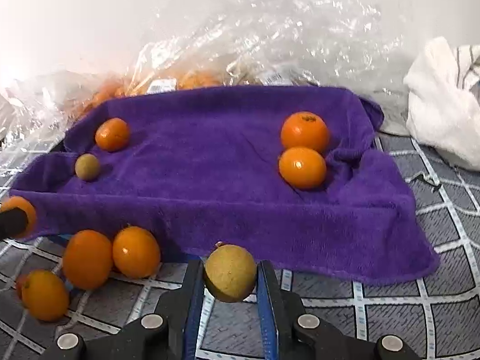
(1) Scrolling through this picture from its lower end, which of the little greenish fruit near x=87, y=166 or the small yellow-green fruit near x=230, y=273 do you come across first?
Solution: the small yellow-green fruit
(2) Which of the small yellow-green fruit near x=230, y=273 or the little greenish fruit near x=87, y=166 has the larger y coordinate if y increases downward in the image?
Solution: the small yellow-green fruit
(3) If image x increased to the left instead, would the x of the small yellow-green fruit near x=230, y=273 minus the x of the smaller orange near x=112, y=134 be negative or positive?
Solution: negative
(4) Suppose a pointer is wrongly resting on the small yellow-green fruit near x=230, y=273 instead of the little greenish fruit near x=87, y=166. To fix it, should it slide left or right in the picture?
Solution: left
